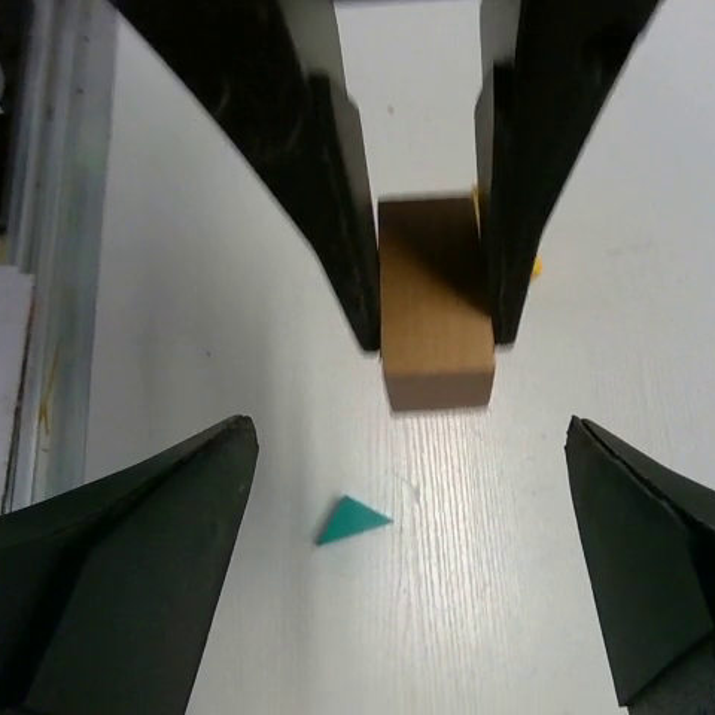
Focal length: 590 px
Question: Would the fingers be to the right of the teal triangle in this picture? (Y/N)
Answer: Y

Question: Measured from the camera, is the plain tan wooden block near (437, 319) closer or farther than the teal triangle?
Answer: closer

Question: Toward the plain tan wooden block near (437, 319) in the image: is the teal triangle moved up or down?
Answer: up

